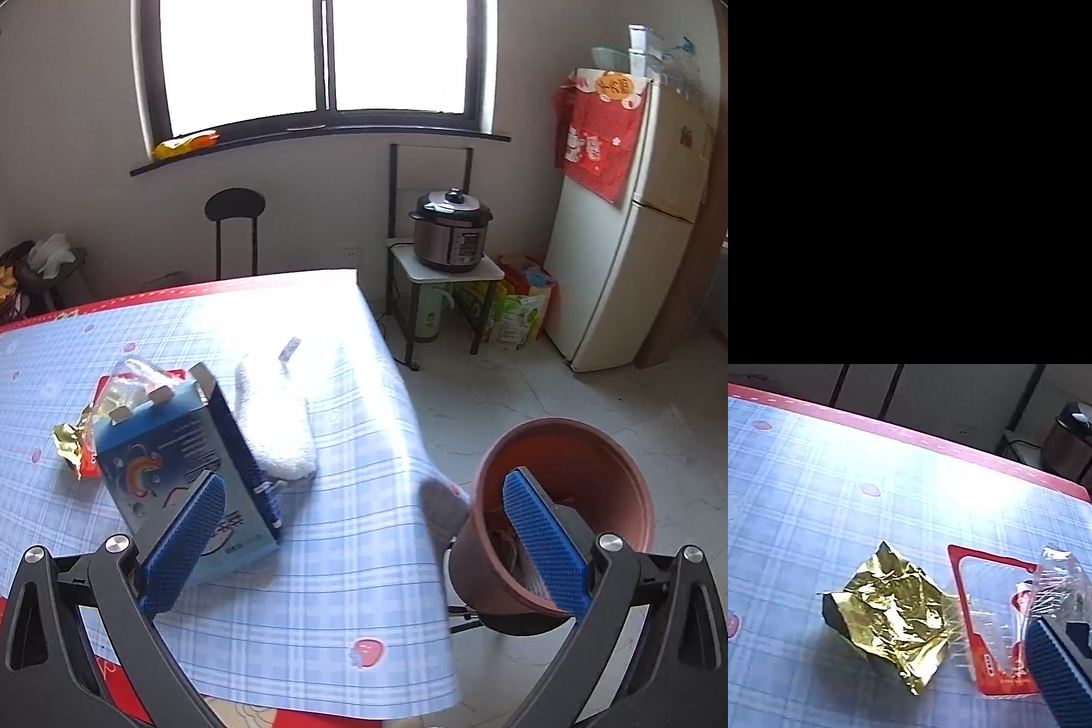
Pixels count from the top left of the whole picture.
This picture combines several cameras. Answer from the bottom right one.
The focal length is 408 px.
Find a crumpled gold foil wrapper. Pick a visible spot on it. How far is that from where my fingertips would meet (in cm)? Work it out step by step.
Where the fingertips would meet: pixel (863, 616), depth ≈ 13.1 cm
Crumpled gold foil wrapper: pixel (890, 614), depth ≈ 36.0 cm
Forward = object depth - fingertip depth = 36.0 - 13.1 = 22.9 cm
Right of the fingertips ≈ 2.4 cm
Down from the fingertips ≈ 6.0 cm
Distance = sqrt(forward^2 + right^2 + down^2) = sqrt(22.9^2 + 2.4^2 + 6.0^2) = 23.8 cm
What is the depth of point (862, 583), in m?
0.374
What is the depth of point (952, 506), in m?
0.525
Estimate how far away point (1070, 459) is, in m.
1.240
